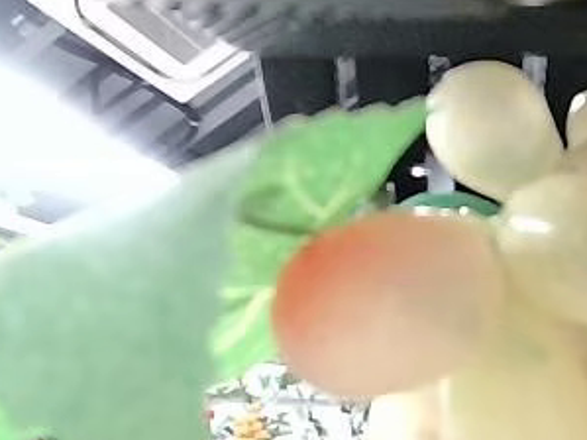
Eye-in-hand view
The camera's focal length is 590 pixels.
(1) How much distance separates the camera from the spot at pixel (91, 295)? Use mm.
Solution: 78 mm
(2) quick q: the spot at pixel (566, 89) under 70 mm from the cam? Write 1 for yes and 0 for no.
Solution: 0
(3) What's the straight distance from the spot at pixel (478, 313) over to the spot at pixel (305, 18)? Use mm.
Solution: 43 mm
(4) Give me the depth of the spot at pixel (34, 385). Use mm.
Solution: 78 mm
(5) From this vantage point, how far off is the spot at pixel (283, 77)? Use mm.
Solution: 110 mm
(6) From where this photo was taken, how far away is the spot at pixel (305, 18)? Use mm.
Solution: 78 mm
